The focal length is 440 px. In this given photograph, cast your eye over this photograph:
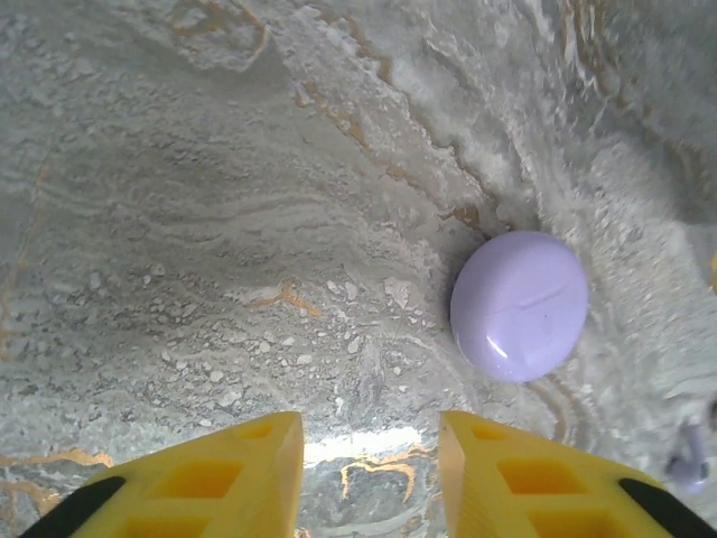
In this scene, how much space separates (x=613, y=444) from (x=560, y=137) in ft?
0.457

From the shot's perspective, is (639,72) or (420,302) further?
(639,72)

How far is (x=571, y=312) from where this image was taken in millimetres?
140

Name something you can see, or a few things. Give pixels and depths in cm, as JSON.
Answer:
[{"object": "closed lavender round case", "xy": [518, 306], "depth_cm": 13.1}]

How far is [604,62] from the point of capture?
0.511ft

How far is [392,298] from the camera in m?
0.136

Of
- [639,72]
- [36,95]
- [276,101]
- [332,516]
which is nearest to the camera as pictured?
[36,95]

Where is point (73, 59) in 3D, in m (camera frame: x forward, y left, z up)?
(0.094, 0.063, 0.045)

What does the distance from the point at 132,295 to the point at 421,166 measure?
87 mm

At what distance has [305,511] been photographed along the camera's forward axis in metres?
0.136

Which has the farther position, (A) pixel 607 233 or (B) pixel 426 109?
(A) pixel 607 233

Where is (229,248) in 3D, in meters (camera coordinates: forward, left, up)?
(0.114, 0.035, 0.006)

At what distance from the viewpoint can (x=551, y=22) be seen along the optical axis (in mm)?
144

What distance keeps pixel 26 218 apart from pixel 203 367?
0.053m

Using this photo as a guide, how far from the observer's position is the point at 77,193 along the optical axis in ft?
0.323

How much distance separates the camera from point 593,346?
179 millimetres

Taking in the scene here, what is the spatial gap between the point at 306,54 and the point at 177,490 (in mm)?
102

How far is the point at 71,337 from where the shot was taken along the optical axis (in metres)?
0.103
